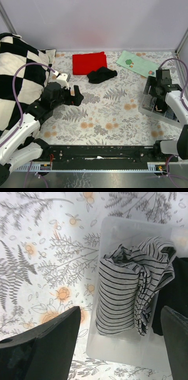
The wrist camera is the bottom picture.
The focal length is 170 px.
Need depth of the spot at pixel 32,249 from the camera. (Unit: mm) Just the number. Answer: 264
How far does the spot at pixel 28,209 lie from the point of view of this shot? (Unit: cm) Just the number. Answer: 25.3
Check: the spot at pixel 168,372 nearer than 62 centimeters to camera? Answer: yes
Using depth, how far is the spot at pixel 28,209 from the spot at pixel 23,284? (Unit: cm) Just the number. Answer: 10.9
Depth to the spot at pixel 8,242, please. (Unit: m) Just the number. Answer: 0.271
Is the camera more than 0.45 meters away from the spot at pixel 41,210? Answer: no
